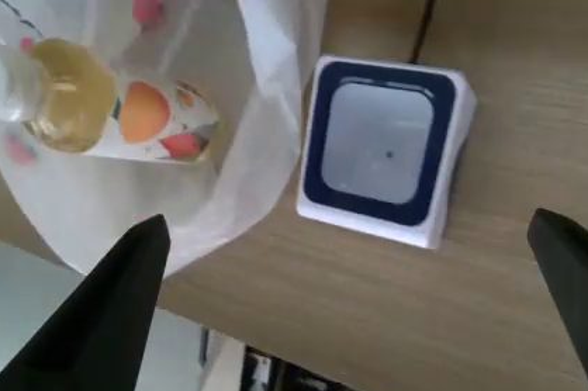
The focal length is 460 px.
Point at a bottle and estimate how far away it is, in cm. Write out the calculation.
Pixel: (97, 111)
Edge pixels: (70, 151), (101, 64)
Apparent span = sqrt((101 - 70)**2 + (151 - 64)**2) = 92 px
Actual span ~ 5.7 cm
Distance from the camera = focal length * actual span / apparent span = 460 * 5.7 / 92 = 28.5 cm
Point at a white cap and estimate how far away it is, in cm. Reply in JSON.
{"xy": [0, 75], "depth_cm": 23.7}
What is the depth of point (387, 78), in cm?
26.9
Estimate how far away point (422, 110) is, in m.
0.262
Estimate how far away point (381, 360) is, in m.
0.332
